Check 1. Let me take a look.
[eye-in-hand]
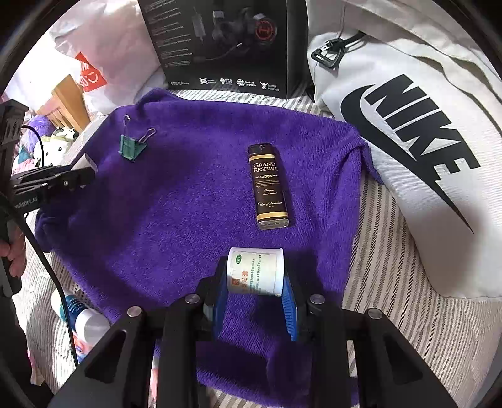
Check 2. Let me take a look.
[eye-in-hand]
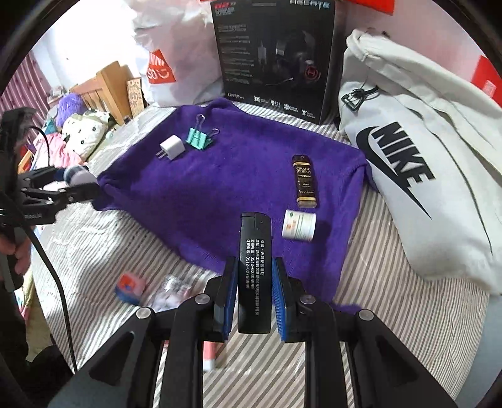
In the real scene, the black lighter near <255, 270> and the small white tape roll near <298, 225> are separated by nine centimetres, point to point.
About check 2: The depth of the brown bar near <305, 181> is twenty-three centimetres.
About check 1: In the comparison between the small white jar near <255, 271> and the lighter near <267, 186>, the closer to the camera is the small white jar.
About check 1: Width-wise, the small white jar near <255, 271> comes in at three centimetres.
